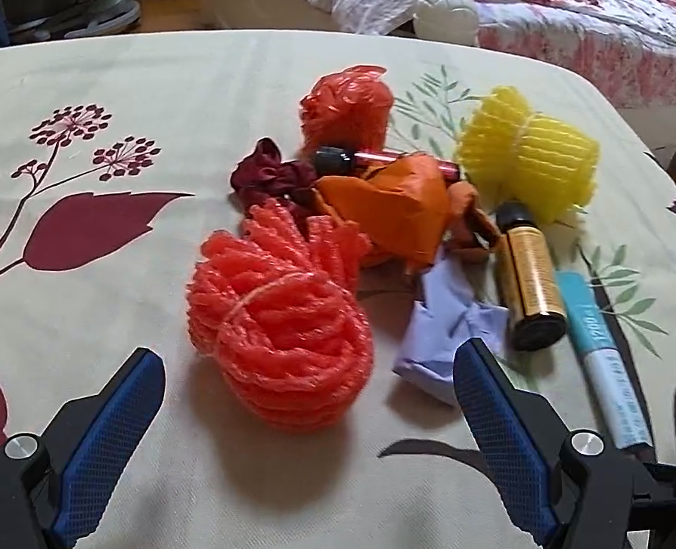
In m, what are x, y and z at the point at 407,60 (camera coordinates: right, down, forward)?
(0.061, -0.177, 0.355)

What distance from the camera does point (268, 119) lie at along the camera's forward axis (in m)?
0.270

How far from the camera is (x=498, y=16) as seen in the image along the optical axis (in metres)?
0.611

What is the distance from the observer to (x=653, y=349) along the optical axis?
0.184 meters

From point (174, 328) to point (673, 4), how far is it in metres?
1.897

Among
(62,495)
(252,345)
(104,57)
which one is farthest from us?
(104,57)

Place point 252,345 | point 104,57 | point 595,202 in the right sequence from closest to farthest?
point 252,345 → point 595,202 → point 104,57

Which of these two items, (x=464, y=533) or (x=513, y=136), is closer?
(x=464, y=533)

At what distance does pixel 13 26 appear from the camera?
5.935ft

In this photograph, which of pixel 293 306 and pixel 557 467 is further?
pixel 293 306

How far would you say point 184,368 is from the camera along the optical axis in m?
0.157

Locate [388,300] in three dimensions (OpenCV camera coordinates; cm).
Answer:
(2.0, 1.1, 18.7)

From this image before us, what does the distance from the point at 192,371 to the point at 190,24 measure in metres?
2.338

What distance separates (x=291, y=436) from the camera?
14.6cm

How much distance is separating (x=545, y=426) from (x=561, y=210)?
0.164 metres

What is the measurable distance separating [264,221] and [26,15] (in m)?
2.827

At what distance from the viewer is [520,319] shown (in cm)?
16.8

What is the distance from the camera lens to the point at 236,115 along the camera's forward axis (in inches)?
10.64

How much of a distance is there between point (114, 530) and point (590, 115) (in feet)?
1.380

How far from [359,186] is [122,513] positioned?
5.57 inches

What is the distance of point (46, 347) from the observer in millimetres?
153

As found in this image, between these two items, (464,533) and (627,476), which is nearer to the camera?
(627,476)

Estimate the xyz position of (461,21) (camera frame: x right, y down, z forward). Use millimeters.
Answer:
(171, -330, 535)
